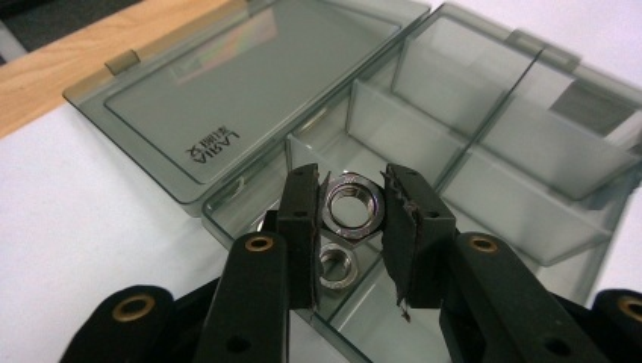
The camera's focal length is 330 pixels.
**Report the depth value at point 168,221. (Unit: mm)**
166mm

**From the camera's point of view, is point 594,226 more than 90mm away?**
Yes

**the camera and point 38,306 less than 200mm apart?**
Yes

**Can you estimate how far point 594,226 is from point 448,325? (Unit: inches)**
3.8in

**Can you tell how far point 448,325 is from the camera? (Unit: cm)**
7.1cm

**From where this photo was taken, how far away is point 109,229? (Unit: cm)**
16.3cm

